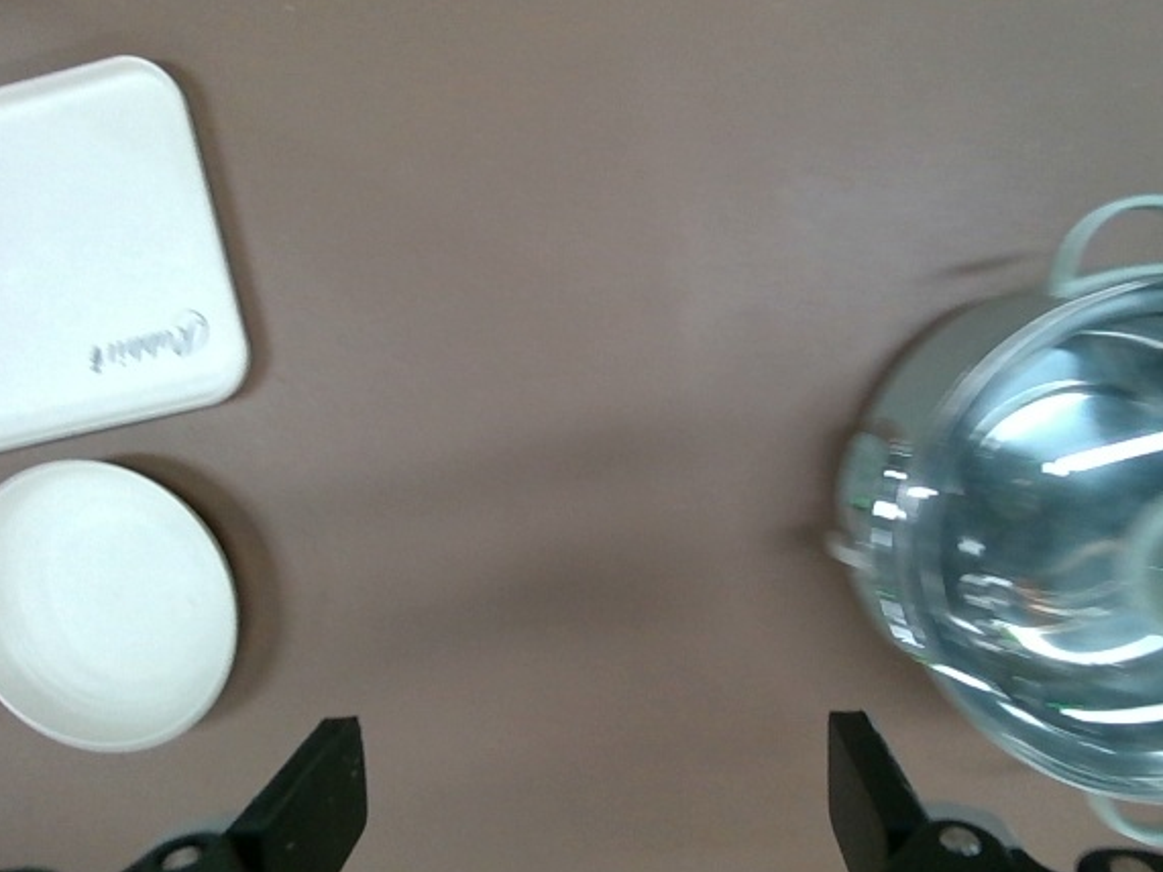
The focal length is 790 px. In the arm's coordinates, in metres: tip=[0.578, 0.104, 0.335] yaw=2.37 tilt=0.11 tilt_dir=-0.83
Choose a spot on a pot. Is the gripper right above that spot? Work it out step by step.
Pot: at (1066, 483)
Where the gripper would land: (686, 477)
Offset right in the picture ≈ 0.214 m
Offset up in the picture ≈ 0.002 m
Picture right, in the arm's axes = (cos(yaw), sin(yaw)) = (cos(2.37), sin(2.37)) = (-0.717, 0.697)
Picture up, in the arm's axes = (-sin(yaw), cos(yaw)) = (-0.697, -0.717)
Move = offset right · picture right + offset up · picture up = 0.214 · (-0.717, 0.697) + 0.002 · (-0.697, -0.717) = (-0.155, 0.148) m
Goal = tip + move = (0.578, 0.104) + (-0.155, 0.148) = (0.423, 0.252) m
Distance to move = √((-0.155)² + 0.148²) = 0.214 m
Lined up (within 0.02 m)? 0.214 ≥ 0.02, so no
